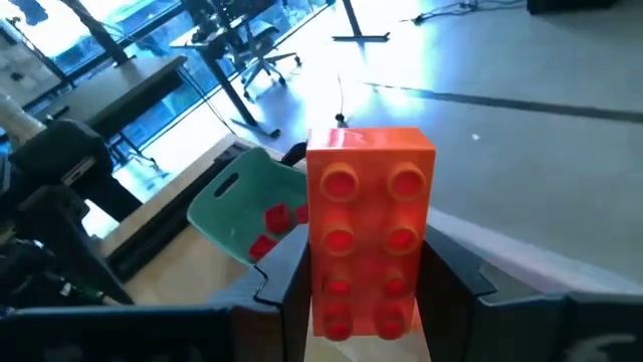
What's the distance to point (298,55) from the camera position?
3.43 m.

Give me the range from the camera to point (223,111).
3.06 m.

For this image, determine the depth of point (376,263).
0.09 m.

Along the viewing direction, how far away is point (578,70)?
1.71 m.

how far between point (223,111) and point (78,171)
3.02 m.

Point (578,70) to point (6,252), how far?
2.28 m.

